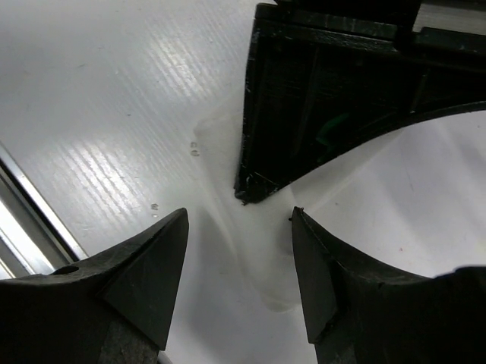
the sock seen at (262, 258)–the point at (37, 206) distance (cm) = 13.0
viewer distance to the sock seen at (262, 258) (cm) = 18.2
measured depth of the point at (436, 48) (cm) = 8.8
which nearer the point at (208, 127) or the point at (416, 285) = point at (416, 285)
more distant of the point at (91, 134) / the point at (450, 12) = point at (91, 134)
